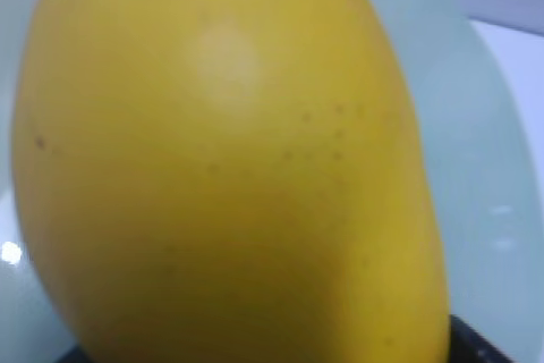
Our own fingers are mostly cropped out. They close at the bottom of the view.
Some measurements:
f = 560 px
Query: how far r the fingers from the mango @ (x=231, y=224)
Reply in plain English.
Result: The distance from the fingertips to the mango @ (x=231, y=224) is 6.2 centimeters.
